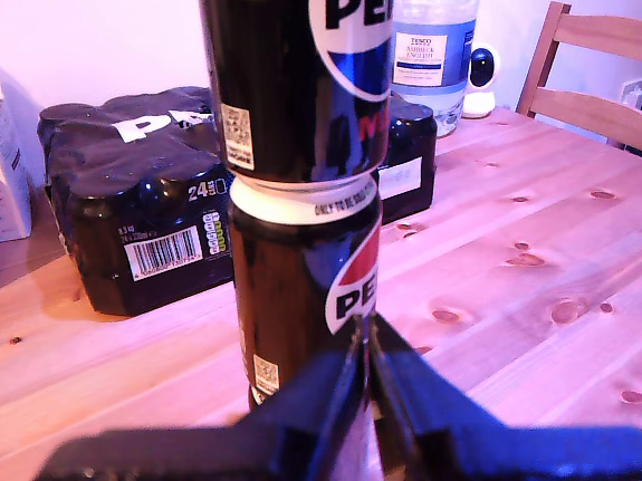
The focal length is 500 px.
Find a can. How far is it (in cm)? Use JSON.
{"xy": [297, 18], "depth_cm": 14.3}
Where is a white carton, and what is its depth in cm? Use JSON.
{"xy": [7, 195], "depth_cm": 52.3}
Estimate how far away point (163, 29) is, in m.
0.626
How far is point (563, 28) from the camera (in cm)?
91.9
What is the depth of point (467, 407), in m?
0.085
